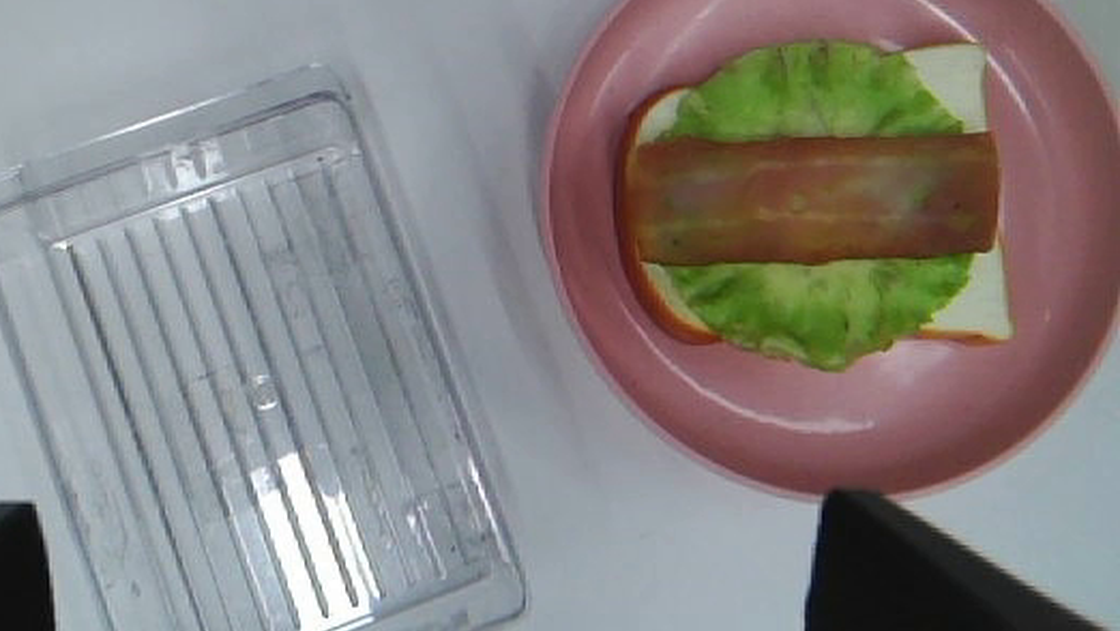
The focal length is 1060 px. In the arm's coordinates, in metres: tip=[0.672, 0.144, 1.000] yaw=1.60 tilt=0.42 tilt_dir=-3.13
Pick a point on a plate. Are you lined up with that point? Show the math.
Plate: at (927, 413)
Where the gripper would land: (407, 418)
Gap right in the picture ≈ 0.189 m
Gap up in the picture ≈ 0.005 m
Picture right, in the arm's axes = (cos(yaw), sin(yaw)) = (cos(1.60), sin(1.60)) = (-0.029, 1.000)
Picture up, in the arm's axes = (-sin(yaw), cos(yaw)) = (-1.000, -0.029)
Move = gap right * picture right + gap up * picture up = 0.189 * (-0.029, 1.000) + 0.005 * (-1.000, -0.029) = (-0.010, 0.189) m
New position = tip + move = (0.672, 0.144) + (-0.010, 0.189) = (0.662, 0.333) m
Distance to move = sqrt((-0.010)^2 + 0.189^2) = 0.189 m
Lined up (within 0.02 m)? 0.189 >= 0.02, so no
